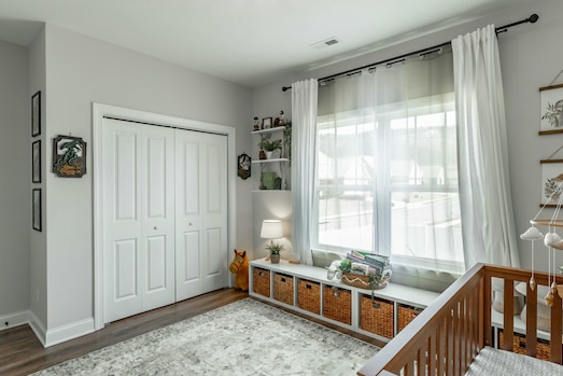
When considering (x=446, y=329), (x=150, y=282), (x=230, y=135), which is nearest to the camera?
(x=446, y=329)

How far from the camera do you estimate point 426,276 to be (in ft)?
9.33

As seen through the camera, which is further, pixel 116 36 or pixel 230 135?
pixel 230 135

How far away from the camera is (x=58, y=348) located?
260cm

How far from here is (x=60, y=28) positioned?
2.71 meters

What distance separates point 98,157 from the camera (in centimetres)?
296

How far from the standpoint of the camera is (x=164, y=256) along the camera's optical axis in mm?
3532

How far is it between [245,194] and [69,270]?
2192 mm

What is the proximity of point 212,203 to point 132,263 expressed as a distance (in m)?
1.15

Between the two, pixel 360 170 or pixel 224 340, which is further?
pixel 360 170

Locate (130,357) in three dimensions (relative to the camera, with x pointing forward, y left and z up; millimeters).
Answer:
(2472, 1172, -1313)

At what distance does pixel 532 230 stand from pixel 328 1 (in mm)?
1964

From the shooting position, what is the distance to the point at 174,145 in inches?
142

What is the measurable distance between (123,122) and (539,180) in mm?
3622

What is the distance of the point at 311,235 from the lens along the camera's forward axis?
11.8ft

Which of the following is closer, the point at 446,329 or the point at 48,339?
the point at 446,329

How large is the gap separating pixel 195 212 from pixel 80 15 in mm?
2203

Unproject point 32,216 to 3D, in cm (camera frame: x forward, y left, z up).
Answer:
(307, 241, -27)

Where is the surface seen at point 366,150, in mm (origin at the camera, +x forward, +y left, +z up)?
(3181, -853, 378)

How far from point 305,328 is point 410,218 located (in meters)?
1.41

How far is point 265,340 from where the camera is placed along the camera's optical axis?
107 inches

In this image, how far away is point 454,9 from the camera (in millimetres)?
2431

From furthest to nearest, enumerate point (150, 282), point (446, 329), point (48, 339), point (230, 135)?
point (230, 135) → point (150, 282) → point (48, 339) → point (446, 329)
